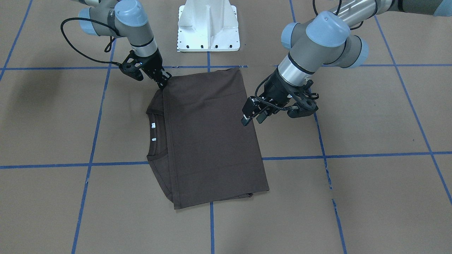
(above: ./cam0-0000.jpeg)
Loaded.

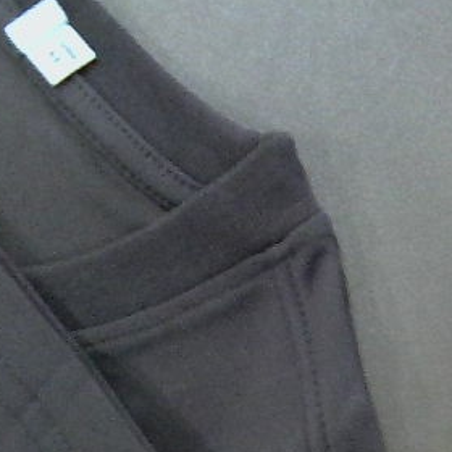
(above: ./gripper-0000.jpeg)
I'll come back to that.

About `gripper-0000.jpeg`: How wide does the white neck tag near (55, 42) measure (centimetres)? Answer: 1.3
